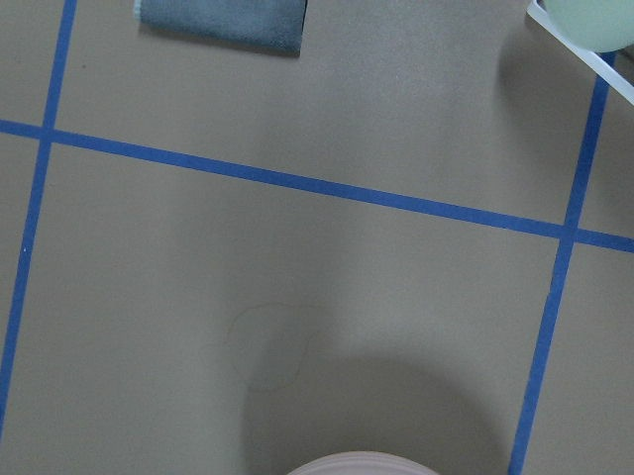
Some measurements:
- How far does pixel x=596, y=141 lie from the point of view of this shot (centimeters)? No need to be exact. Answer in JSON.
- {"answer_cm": 32}
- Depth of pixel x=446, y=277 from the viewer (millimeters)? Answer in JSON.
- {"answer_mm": 333}
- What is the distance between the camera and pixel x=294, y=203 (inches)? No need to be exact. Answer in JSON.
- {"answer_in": 13}
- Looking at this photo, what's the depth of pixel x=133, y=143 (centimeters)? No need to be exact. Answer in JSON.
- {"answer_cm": 35}
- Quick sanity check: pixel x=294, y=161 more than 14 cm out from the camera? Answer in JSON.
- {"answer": true}
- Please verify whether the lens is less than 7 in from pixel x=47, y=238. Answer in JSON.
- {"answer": false}
